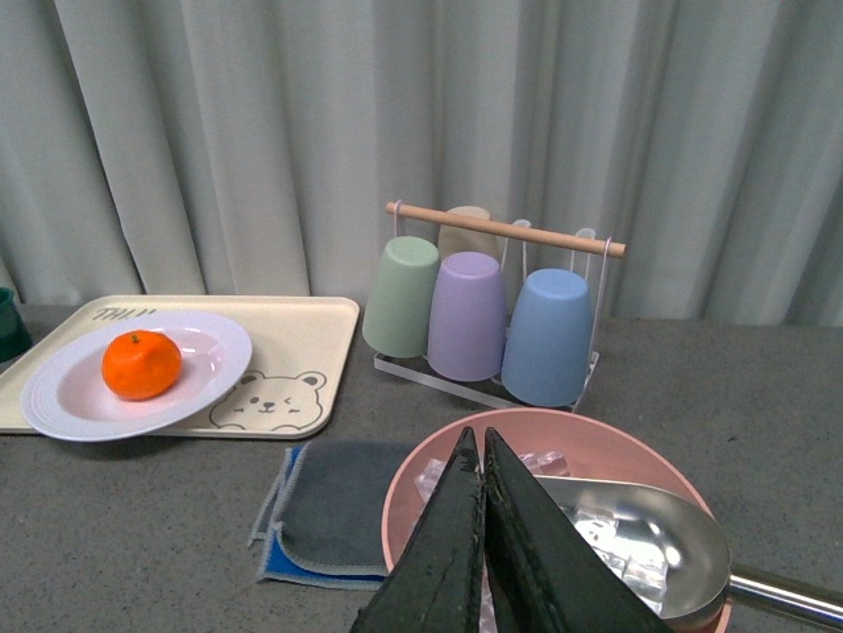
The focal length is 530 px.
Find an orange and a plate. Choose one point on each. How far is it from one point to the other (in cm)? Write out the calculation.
Orange: at (141, 363), depth ≈ 53.3 cm
Plate: at (53, 401), depth ≈ 51.5 cm
Offset in the image plane ≈ 8.7 cm
Depth offset = 53.3 - 51.5 = 1.8 cm
Total distance = sqrt(offset in the image plane^2 + depth offset^2) = sqrt(8.7^2 + 1.8^2) = 8.9 cm
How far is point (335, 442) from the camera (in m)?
0.481
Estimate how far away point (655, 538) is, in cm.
30.5
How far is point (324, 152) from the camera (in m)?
0.629
